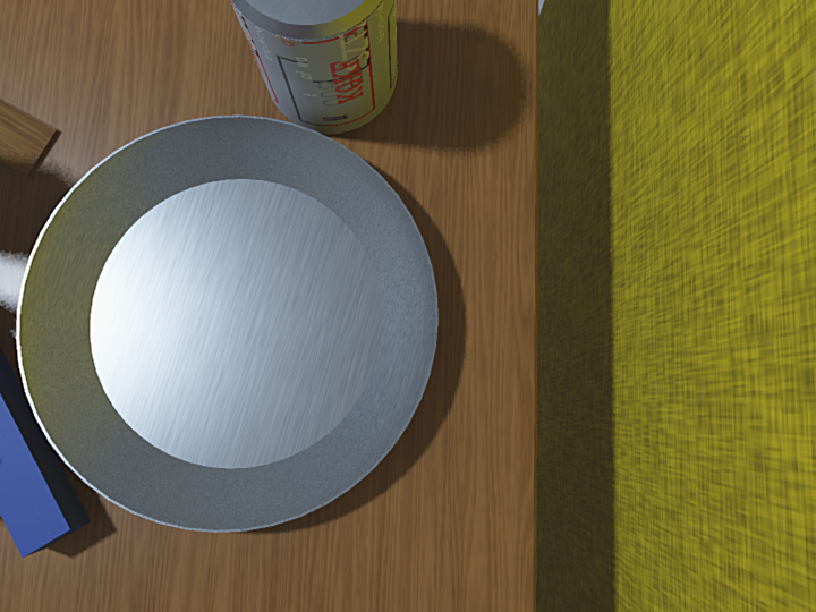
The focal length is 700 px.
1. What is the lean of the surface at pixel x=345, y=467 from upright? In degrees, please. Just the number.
55
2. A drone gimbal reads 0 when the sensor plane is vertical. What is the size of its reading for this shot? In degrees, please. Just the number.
82
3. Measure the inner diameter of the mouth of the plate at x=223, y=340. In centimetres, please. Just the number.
21.2
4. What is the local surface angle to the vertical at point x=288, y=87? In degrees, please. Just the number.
0
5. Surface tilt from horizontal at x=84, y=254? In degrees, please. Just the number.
33
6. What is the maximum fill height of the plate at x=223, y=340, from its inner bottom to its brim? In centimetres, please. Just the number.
1.9
